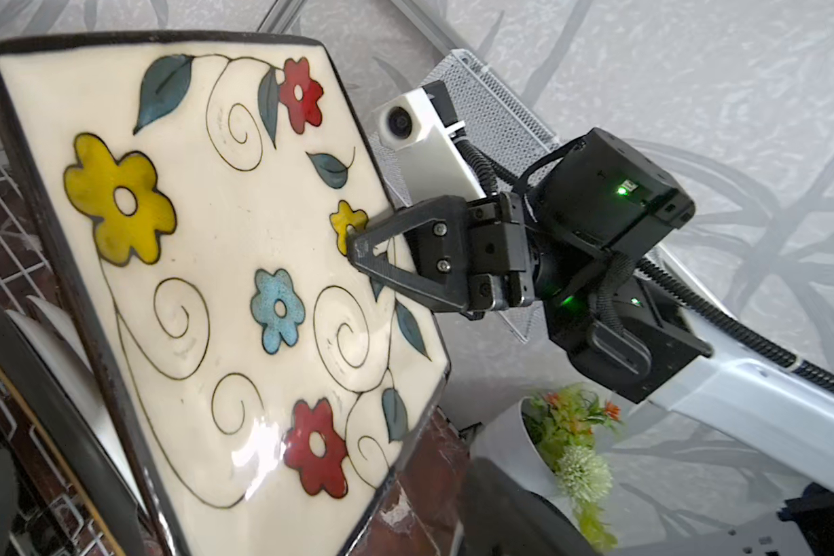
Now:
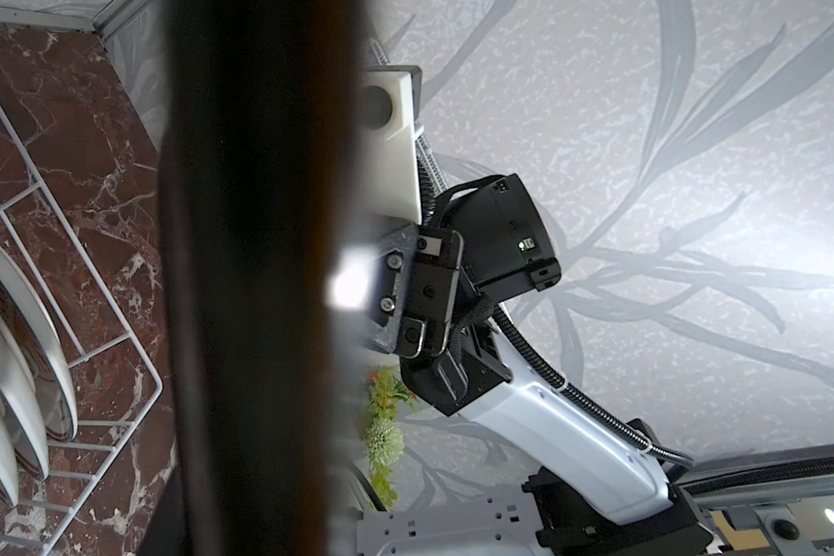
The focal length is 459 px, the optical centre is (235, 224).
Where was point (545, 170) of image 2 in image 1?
[717, 124]
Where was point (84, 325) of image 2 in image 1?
hidden
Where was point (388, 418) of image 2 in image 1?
[585, 446]
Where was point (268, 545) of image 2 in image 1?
on the gripper
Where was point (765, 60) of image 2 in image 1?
out of view
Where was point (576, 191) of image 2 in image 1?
[772, 137]
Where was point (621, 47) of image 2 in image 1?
out of view
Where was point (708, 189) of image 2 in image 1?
out of view
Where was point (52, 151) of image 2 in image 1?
hidden
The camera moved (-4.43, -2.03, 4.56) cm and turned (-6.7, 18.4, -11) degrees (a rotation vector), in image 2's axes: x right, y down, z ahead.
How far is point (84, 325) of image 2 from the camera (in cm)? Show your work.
Match in image 1: hidden, so can't triangulate
Depth ≈ 51.4 cm
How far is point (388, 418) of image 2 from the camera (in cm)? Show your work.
Match in image 1: (585, 446)
Lens distortion: small, but non-square pixels can throw off triangulation
Depth ≈ 72.1 cm
